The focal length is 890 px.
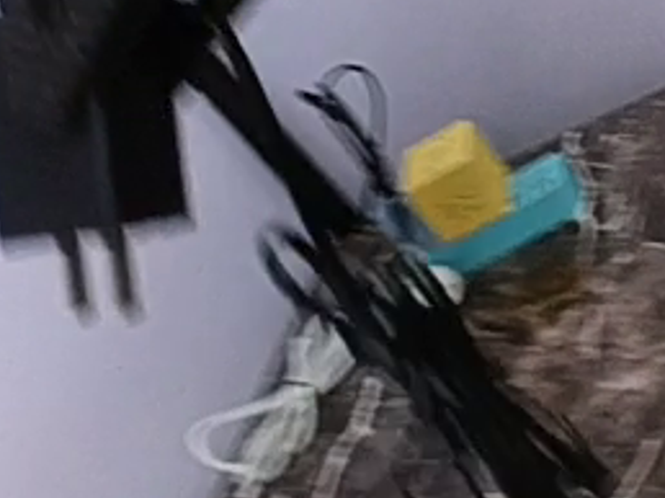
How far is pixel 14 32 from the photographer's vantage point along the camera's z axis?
5.71 inches

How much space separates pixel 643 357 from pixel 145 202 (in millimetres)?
398

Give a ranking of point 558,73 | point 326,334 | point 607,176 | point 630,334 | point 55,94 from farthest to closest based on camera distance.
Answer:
point 558,73 > point 326,334 > point 607,176 > point 630,334 > point 55,94

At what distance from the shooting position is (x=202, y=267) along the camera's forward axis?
0.84 metres

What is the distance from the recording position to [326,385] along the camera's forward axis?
2.337ft

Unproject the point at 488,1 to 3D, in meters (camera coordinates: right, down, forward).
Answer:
(0.140, -0.226, 0.778)

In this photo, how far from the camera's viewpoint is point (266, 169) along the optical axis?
37.32 inches

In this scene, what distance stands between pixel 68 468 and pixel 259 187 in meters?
0.38

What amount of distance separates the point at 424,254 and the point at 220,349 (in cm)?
23.1

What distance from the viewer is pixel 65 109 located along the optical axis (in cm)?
14.5

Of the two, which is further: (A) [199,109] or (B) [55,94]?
(A) [199,109]

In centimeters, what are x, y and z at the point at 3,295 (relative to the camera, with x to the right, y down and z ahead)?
(-26.3, 3.8, 67.6)

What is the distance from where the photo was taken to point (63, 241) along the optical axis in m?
0.16

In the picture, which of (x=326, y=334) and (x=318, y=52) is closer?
(x=326, y=334)

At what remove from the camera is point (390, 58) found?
0.86 meters

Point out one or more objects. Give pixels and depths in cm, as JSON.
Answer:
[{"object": "black plug", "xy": [81, 125], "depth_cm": 14.9}]

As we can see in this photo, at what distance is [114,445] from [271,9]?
444 mm

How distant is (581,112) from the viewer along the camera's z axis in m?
0.82
